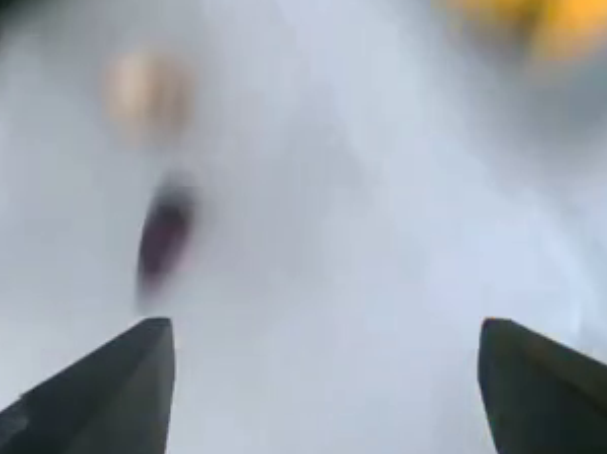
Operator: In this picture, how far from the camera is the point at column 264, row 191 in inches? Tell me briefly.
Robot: I'd estimate 13.8 in.
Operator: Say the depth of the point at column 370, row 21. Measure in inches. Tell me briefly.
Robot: 13.6 in from the camera.
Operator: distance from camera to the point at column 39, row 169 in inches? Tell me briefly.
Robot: Roughly 16.3 in from the viewpoint.
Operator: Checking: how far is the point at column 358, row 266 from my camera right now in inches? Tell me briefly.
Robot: It's about 12.7 in away.
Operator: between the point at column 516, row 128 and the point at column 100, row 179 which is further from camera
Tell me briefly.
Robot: That's the point at column 100, row 179.
